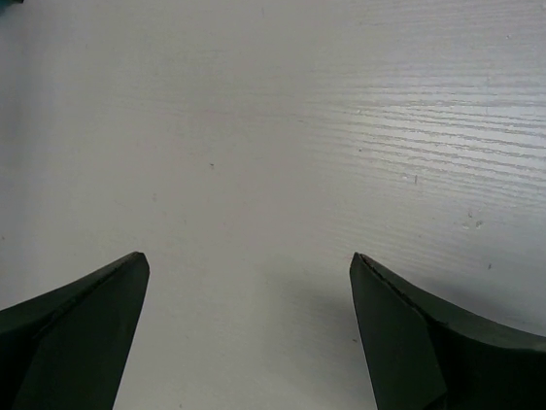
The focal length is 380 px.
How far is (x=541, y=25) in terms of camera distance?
0.628 ft

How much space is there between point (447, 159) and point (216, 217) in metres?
0.167

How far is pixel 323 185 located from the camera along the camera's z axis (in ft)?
0.823

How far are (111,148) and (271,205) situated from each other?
0.187 meters

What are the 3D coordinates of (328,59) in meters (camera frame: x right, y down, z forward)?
(0.036, -0.093, 0.249)

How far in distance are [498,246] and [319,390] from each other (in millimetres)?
145

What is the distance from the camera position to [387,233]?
9.01 inches

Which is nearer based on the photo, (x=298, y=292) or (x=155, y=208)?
(x=298, y=292)

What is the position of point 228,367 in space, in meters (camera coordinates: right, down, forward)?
(-0.034, 0.127, 0.289)

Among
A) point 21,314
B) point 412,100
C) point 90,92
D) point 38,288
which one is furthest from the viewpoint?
point 38,288

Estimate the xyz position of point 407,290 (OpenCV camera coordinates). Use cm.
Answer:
(3.7, 2.4, 10.5)

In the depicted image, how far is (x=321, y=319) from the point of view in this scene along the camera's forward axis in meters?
0.251

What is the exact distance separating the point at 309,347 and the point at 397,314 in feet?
0.557

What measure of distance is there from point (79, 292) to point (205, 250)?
8.03 inches

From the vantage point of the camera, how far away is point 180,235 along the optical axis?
1.033ft

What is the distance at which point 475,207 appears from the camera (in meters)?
0.205

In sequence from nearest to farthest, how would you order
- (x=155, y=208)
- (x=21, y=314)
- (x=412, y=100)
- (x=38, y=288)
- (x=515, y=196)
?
(x=21, y=314), (x=515, y=196), (x=412, y=100), (x=155, y=208), (x=38, y=288)

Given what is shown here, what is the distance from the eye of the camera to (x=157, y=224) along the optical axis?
12.93 inches

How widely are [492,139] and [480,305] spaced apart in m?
0.088

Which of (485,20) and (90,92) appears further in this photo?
(90,92)

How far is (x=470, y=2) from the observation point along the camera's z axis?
207 millimetres

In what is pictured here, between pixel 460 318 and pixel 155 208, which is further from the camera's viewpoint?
pixel 155 208

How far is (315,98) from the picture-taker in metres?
0.253
